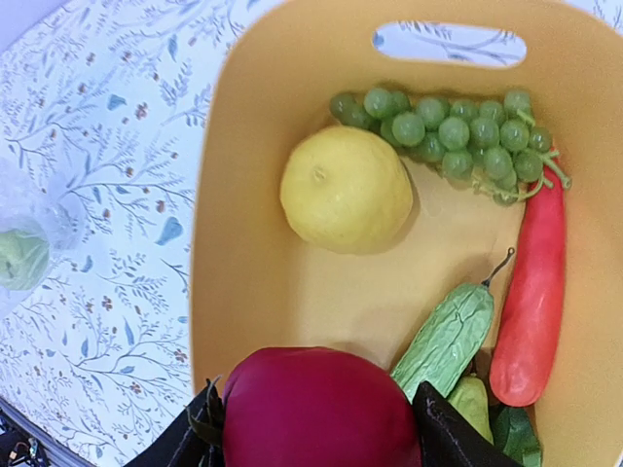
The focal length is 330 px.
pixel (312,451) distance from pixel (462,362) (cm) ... 14.8
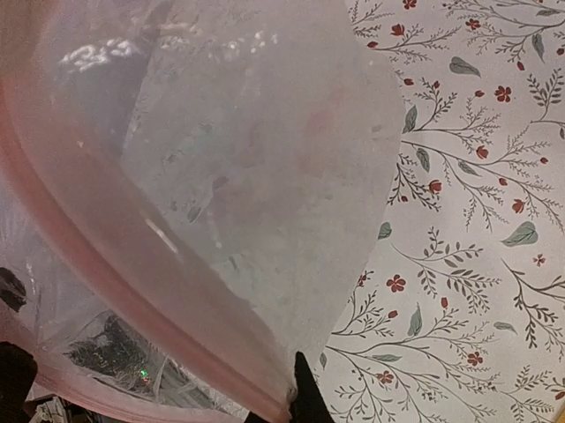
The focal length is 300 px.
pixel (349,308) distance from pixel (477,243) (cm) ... 13.5
